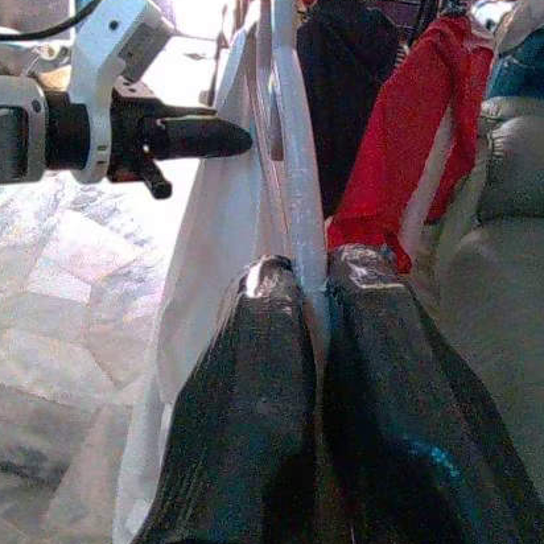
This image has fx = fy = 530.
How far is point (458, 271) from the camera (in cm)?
86.7
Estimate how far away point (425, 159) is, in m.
0.82
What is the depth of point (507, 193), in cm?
89.7
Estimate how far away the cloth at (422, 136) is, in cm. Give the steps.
Real size ≈ 35.0 cm
Edges: (383, 243), (467, 19)
Size in pixels = √((467 - 383)² + (243 - 19)²) = 239 px
Distance = focal length · real size / size in pixels = 530 · 35.0 / 239 = 77.6 cm
